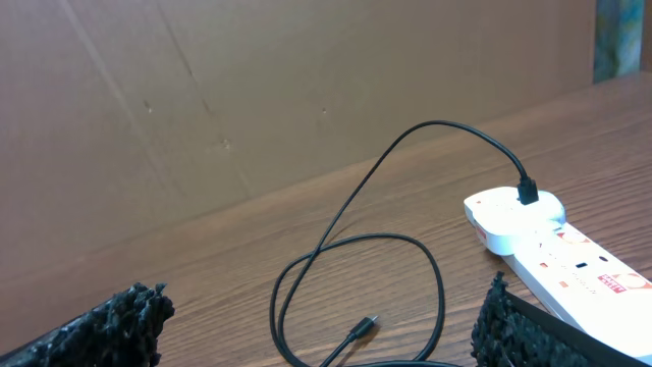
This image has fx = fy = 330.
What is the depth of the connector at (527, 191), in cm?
29.0
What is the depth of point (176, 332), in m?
0.386
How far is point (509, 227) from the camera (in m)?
0.284
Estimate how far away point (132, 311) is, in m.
0.080
